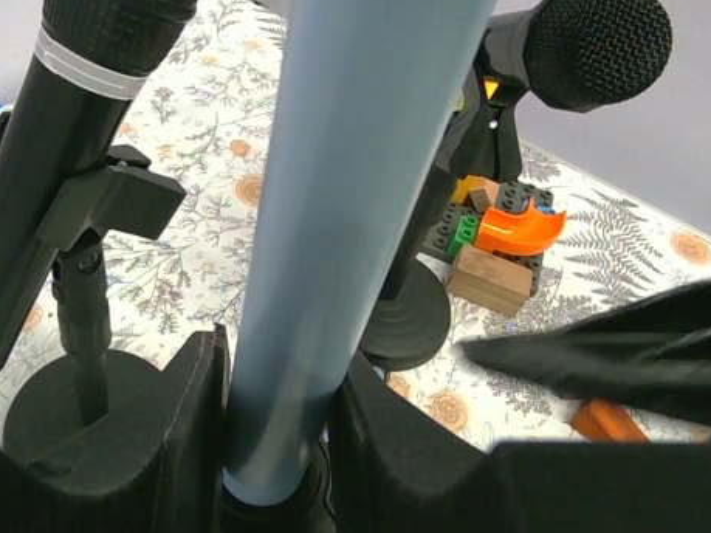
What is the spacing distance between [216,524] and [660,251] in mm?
614

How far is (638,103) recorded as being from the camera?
0.692 metres

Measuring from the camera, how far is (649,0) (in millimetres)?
244

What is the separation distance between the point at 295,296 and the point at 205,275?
1.388ft

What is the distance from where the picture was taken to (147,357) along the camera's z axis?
0.448m

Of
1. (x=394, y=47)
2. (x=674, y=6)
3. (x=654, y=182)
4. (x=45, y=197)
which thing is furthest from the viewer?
(x=654, y=182)

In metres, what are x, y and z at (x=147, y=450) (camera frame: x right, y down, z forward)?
(-0.025, 0.022, 0.079)

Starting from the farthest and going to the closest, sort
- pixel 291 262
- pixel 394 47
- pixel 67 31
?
pixel 67 31 → pixel 291 262 → pixel 394 47

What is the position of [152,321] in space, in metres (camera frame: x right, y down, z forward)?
(-0.146, 0.040, 0.466)

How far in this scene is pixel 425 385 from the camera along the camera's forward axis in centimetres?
49.0

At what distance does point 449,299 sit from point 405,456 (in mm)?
475

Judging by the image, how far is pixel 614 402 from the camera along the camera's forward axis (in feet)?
0.499

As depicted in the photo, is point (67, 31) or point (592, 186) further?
point (592, 186)

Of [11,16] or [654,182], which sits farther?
[654,182]

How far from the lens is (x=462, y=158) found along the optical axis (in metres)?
0.350

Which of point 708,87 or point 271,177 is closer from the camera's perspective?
point 271,177

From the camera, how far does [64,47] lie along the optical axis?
19.2 centimetres

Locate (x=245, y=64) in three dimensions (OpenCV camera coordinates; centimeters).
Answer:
(-11.5, -21.0, 68.1)

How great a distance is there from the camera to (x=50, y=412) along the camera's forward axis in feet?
1.275

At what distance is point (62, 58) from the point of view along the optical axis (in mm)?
193

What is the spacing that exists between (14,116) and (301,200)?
170 mm

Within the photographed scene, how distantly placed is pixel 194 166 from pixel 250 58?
178mm

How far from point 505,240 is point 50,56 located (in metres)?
0.410
